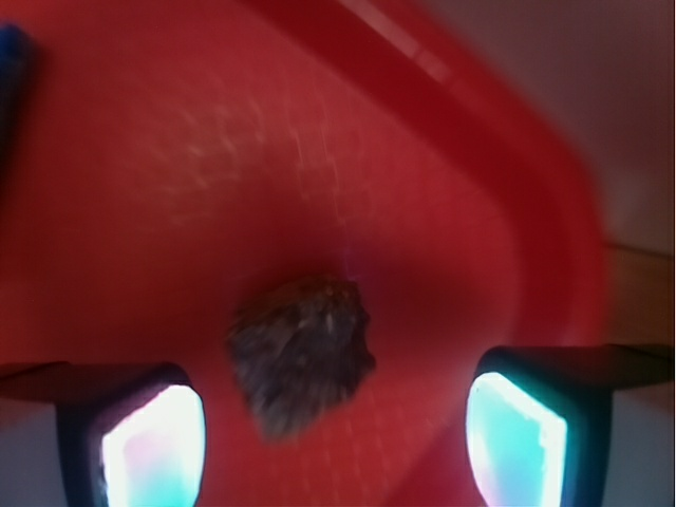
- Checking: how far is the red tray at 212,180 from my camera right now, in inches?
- 3.5 in.
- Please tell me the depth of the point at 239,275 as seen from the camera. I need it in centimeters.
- 9.2 cm.
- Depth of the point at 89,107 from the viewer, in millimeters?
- 78 mm.
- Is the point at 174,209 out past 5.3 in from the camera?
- No.
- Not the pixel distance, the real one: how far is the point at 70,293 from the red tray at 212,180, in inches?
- 1.7 in.
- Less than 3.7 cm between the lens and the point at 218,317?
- No.
